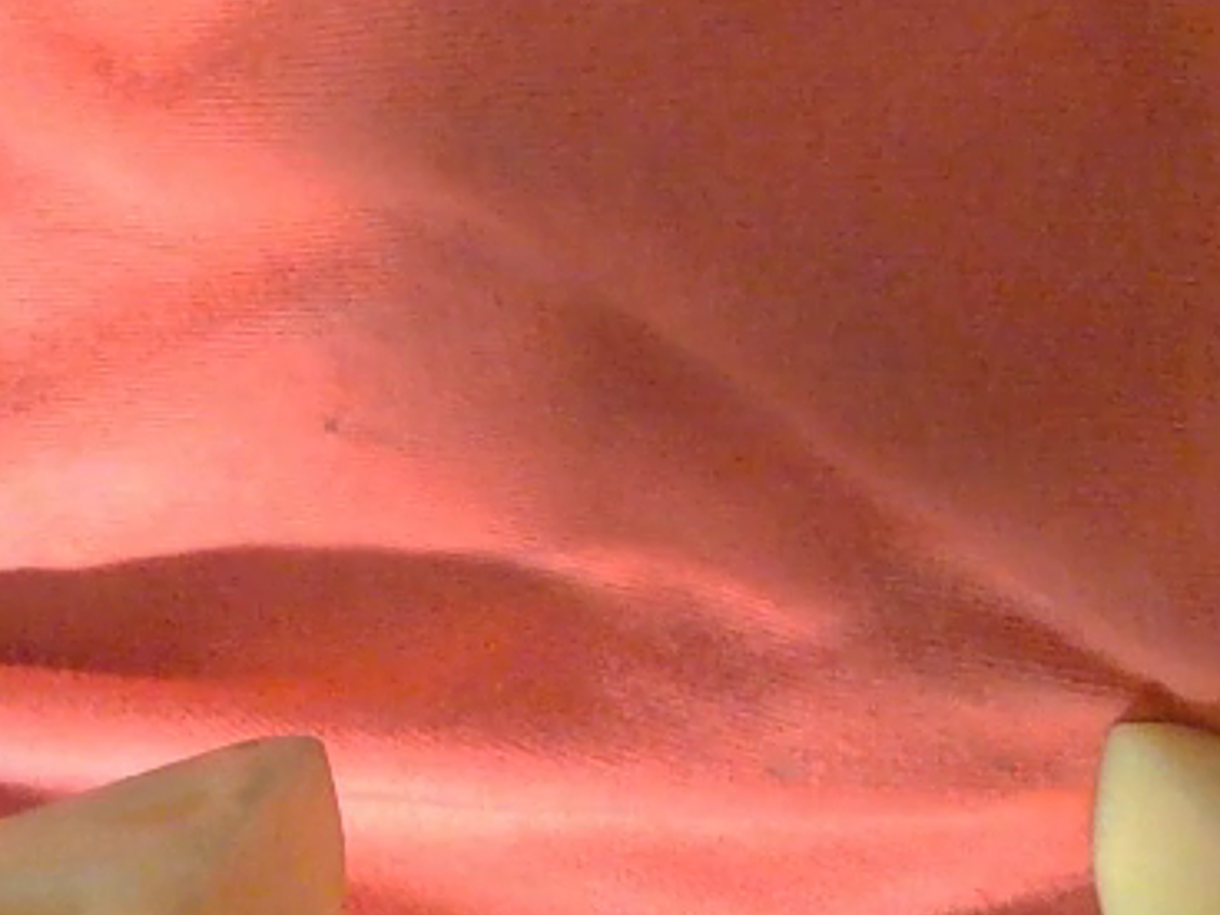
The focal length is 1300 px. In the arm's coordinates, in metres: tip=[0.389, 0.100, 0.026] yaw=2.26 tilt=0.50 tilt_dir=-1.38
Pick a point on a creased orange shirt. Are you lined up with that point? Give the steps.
Creased orange shirt: pixel (797, 101)
Where the gripper would land: (750, 755)
Gap right in the picture ≈ 0.004 m
Gap up in the picture ≈ 0.049 m
Picture right, in the arm's axes = (cos(yaw), sin(yaw)) = (cos(2.26), sin(2.26)) = (-0.636, 0.772)
Picture up, in the arm's axes = (-sin(yaw), cos(yaw)) = (-0.772, -0.636)
Move = gap right × picture right + gap up × picture up = 0.004 × (-0.636, 0.772) + 0.049 × (-0.772, -0.636) = (-0.040, -0.028) m
Target = tip + move = (0.389, 0.100) + (-0.040, -0.028) = (0.349, 0.072) m
Length of the move = √((-0.040)² + (-0.028)²) = 0.049 m
Lined up (within 0.02 m)? 0.049 ≥ 0.02, so no
